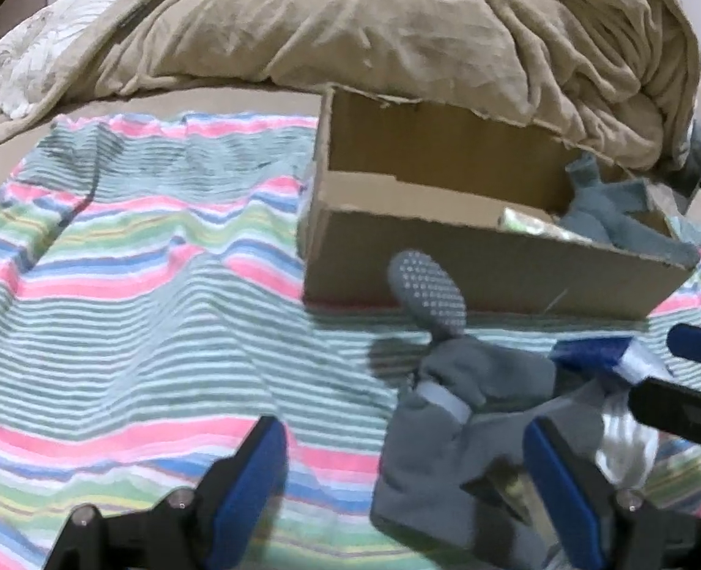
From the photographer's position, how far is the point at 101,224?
0.218 metres

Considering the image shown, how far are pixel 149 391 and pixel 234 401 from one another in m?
0.038

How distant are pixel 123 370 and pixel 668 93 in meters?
0.796

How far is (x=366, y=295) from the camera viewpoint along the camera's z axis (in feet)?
0.613

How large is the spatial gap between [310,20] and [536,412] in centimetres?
44.7

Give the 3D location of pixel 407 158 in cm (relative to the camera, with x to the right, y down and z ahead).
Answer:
(3.8, -9.0, 25.3)

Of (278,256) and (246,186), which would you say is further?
(246,186)

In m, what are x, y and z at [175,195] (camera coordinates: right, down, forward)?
(-0.131, -0.069, 0.254)

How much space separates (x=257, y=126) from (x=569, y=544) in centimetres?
31.9

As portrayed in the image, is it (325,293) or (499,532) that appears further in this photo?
(325,293)

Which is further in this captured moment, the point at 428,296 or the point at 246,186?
the point at 246,186

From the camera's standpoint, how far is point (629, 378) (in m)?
0.116

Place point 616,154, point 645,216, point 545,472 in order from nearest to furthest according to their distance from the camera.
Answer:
point 545,472
point 645,216
point 616,154

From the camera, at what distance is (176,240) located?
0.196m

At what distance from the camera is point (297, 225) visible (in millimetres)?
221

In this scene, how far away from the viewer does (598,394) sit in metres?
0.138

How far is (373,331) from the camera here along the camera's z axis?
0.607 feet

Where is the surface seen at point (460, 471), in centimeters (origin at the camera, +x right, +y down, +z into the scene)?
(4.2, 7.3, 13.0)

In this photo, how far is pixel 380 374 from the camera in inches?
6.76

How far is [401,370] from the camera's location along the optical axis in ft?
0.570

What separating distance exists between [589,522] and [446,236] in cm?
12.0

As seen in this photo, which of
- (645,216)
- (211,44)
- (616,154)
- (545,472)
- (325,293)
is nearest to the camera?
(545,472)

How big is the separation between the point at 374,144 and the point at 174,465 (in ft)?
0.723
